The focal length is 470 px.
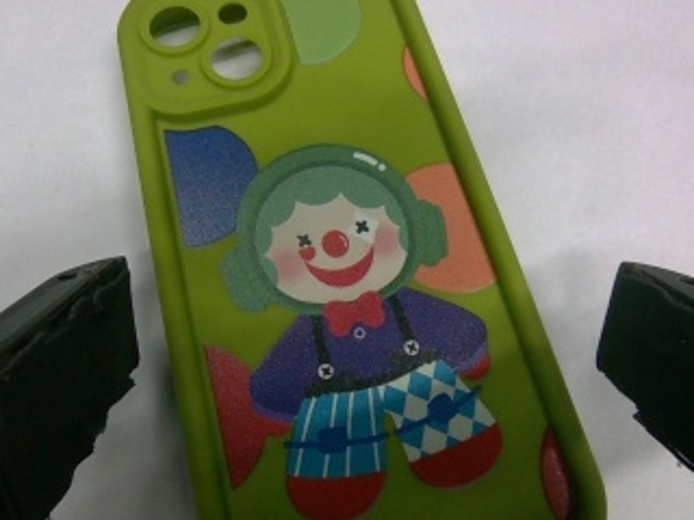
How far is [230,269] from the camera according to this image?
0.329 ft

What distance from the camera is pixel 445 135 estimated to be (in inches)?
4.43

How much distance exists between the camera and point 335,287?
101mm

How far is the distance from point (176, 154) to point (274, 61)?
0.033 metres

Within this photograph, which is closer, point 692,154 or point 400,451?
point 400,451

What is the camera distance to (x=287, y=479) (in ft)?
0.295

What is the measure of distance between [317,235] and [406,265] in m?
0.020

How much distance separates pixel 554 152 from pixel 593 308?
4.1 cm

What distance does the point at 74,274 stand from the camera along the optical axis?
7.7cm

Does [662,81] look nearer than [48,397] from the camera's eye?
No

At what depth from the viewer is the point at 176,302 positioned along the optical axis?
9.7 centimetres

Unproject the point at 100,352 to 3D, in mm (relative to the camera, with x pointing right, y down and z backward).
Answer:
(-40, 15, -74)

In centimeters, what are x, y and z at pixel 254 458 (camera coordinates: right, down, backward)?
(-1.8, 3.9, -9.0)

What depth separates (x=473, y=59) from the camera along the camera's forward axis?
0.430 ft

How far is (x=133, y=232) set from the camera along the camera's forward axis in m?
0.112

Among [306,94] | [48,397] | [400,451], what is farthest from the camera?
[306,94]

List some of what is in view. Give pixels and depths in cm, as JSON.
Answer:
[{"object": "green clown phone case", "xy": [341, 282], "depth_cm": 10.1}]

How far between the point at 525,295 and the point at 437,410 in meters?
0.031
